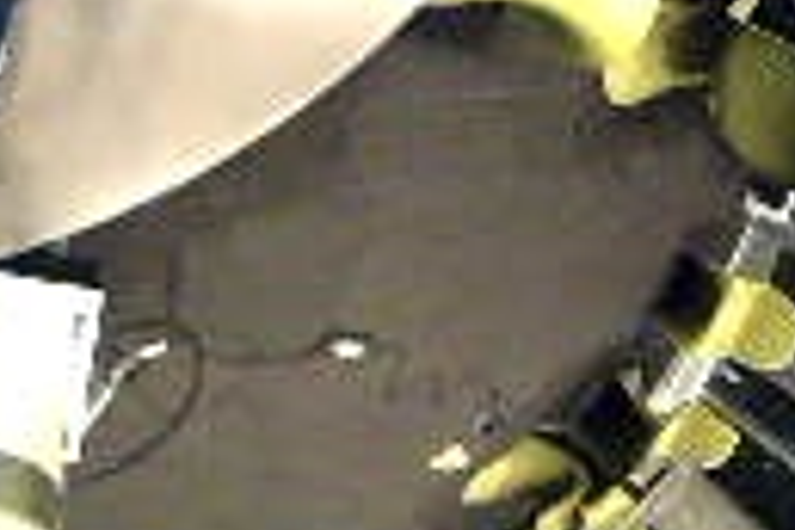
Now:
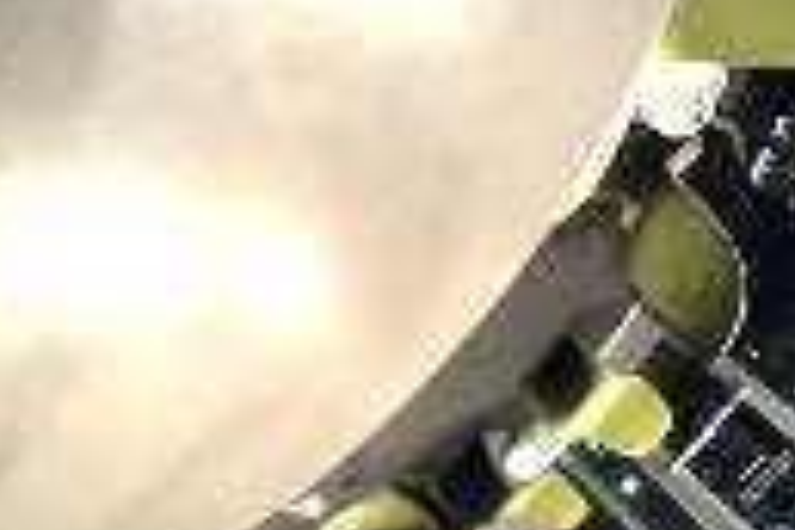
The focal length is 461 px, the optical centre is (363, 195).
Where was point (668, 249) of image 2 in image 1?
[750, 99]
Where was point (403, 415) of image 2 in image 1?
[536, 351]
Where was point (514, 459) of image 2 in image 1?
[656, 395]
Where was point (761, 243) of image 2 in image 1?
out of view
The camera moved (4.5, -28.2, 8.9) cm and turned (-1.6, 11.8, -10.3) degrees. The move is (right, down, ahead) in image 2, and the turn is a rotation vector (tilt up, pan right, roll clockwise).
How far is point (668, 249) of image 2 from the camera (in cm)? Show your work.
Match in image 1: (750, 99)
Lens distortion: too large to triangulate
Depth by eye ≈ 108.7 cm
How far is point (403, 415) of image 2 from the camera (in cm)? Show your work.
Match in image 1: (536, 351)
Lens distortion: too large to triangulate
Depth by eye ≈ 191.8 cm
